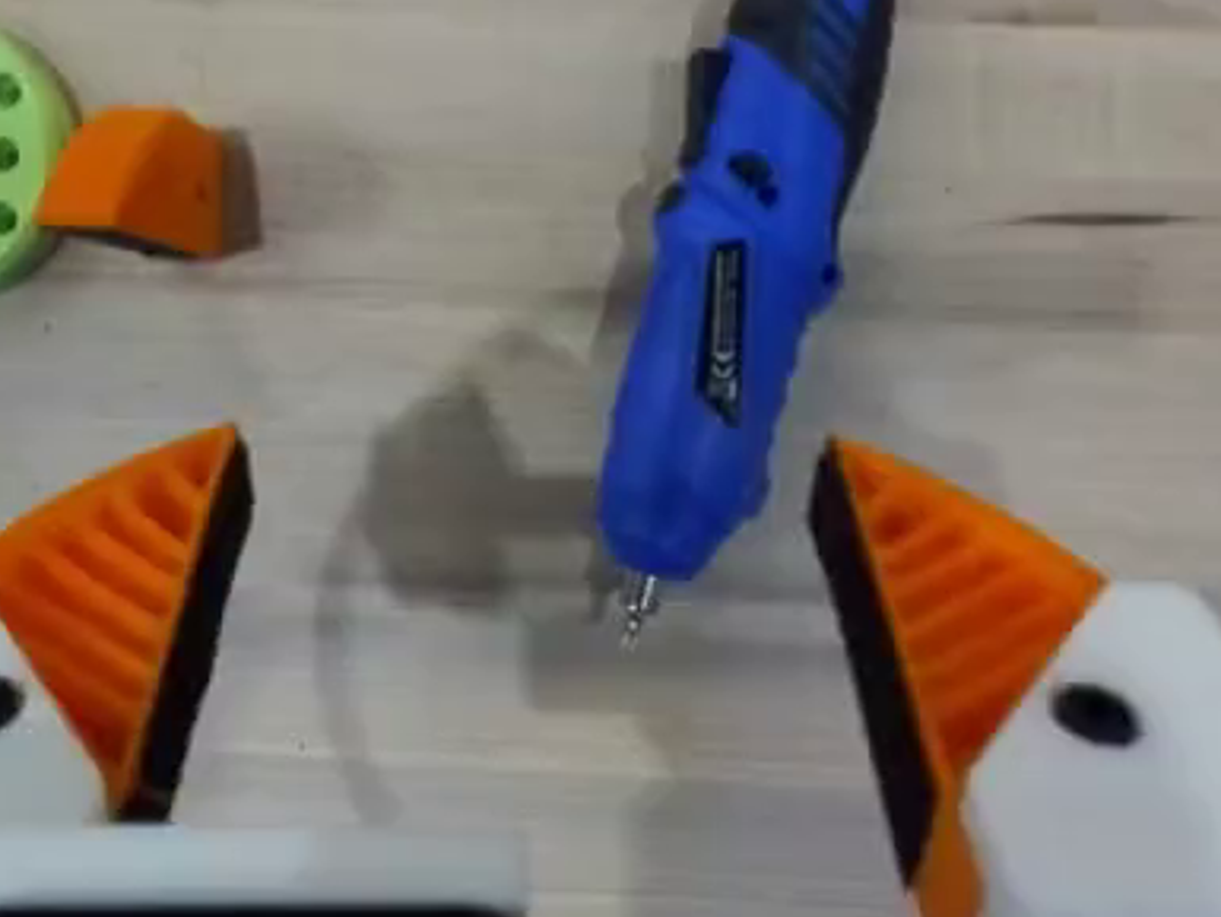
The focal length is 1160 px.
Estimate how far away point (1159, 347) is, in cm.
35.2
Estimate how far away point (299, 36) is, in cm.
36.0
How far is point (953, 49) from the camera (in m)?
0.352
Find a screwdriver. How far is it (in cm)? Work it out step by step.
Position in the image: (788, 84)
Endpoints: (659, 242), (838, 282)
Size in the image = √((838 − 659)² + (282 − 242)²) = 183 px
Real size ≈ 5.4 cm
Distance = focal length × real size / size in the image = 1160 × 5.4 / 183 = 34.2 cm
